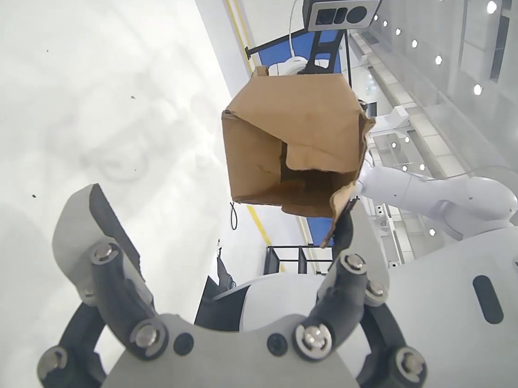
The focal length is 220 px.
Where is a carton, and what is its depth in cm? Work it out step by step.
Position in the image: (302, 127)
Endpoints: (221, 121), (364, 156)
Span in pixels = sqrt((364 - 221)^2 + (156 - 121)^2) = 147 px
Real span ≈ 8.6 cm
Distance = focal length * real span / span in pixels = 220 * 8.6 / 147 = 12.9 cm
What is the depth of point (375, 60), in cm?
559.1
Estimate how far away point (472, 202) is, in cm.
40.6
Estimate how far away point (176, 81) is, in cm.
41.4
